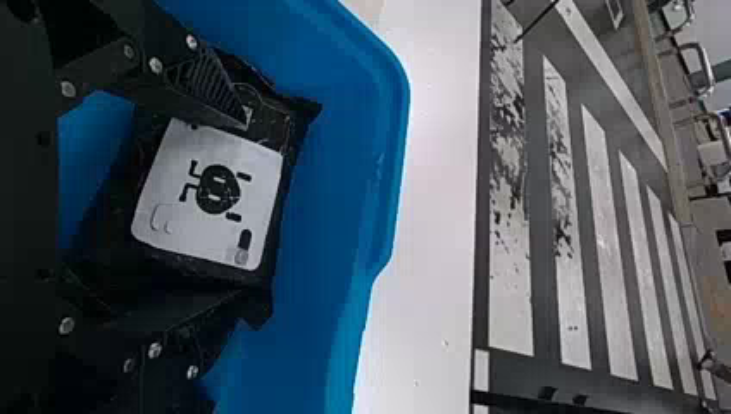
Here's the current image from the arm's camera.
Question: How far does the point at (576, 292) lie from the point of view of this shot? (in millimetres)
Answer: 2364 mm.

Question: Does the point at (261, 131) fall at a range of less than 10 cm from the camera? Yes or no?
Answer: No.

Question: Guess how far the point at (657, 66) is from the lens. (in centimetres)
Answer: 600 cm.

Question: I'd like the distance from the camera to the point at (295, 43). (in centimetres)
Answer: 20 cm.

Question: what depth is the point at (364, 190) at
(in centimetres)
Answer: 19 cm.

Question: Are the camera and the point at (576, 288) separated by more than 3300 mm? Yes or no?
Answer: No.

